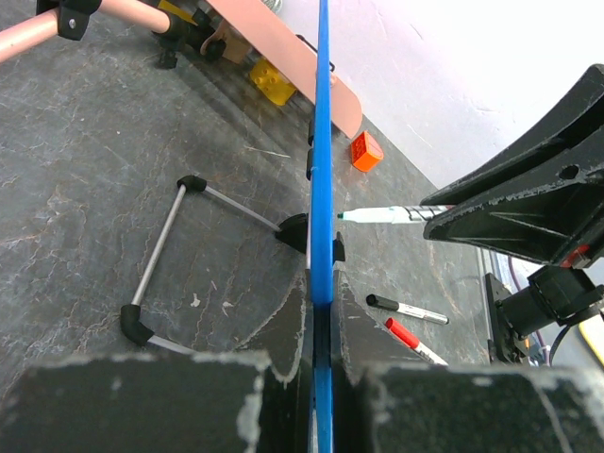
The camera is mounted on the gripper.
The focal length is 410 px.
Could you work out the distance between the point at (384, 86) and the point at (250, 226)?
A. 104.5 centimeters
B. 202.0 centimeters
C. 54.0 centimeters

C.

how far away is the point at (466, 147) from the camera in this shot
A. 80.7 centimeters
B. 7.6 centimeters
C. 16.7 centimeters
D. 36.8 centimeters

A.

Find the distance between the point at (275, 48) and the camera.
A. 176.0 centimeters
B. 20.0 centimeters
C. 85.2 centimeters
D. 41.3 centimeters

D.

